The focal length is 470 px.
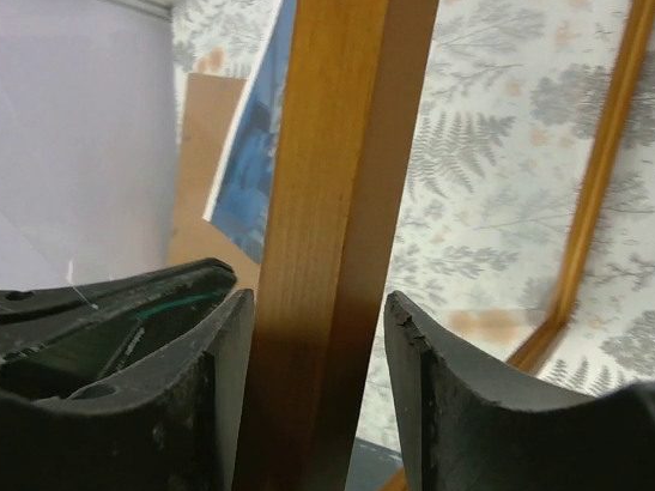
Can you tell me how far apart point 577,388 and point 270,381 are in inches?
17.56

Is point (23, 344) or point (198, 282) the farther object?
point (198, 282)

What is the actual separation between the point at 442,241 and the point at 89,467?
521 millimetres

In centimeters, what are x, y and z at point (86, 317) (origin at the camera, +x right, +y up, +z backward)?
(-8.8, -2.6, -16.9)

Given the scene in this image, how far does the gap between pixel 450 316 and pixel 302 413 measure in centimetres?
46.2

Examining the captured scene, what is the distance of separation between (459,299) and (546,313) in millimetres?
95

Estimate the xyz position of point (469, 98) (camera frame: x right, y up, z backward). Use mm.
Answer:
(156, 161, -514)

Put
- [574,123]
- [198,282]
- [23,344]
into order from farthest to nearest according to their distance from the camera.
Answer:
1. [574,123]
2. [198,282]
3. [23,344]

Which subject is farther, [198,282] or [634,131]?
[634,131]

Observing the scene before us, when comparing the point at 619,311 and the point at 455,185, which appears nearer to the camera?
the point at 619,311

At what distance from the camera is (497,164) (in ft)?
1.636

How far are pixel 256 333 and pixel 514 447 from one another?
0.250ft

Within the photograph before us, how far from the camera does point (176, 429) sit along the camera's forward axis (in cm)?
7.1

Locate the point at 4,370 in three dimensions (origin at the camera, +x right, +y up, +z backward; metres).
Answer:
(-0.108, -0.042, -0.155)

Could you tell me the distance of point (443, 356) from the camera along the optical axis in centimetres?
9.1

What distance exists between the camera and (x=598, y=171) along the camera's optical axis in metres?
0.435

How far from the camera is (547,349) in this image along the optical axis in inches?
17.62

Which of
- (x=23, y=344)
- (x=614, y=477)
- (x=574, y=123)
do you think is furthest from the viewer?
(x=574, y=123)

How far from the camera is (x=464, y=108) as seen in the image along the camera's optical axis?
1.701 ft

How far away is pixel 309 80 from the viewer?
0.291 ft

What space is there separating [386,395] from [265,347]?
0.530 meters

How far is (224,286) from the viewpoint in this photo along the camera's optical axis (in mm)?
194

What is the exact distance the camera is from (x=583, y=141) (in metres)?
0.444
